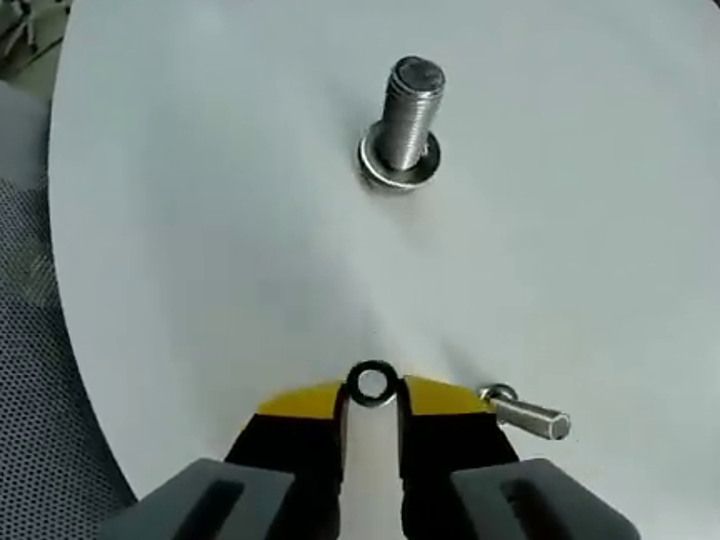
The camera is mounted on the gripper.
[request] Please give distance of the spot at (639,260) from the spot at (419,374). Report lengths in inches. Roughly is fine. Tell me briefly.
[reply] 6 inches
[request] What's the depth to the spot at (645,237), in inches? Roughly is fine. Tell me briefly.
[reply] 6 inches from the camera.
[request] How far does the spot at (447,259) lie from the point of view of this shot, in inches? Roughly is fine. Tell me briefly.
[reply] That's 6 inches.
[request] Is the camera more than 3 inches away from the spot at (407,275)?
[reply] yep
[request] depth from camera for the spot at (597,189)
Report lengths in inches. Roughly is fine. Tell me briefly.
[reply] 7 inches or so.
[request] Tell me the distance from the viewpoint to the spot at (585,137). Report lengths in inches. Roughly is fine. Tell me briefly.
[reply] The spot at (585,137) sits about 7 inches away.
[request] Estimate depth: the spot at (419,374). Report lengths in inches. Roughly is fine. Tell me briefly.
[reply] Around 6 inches.
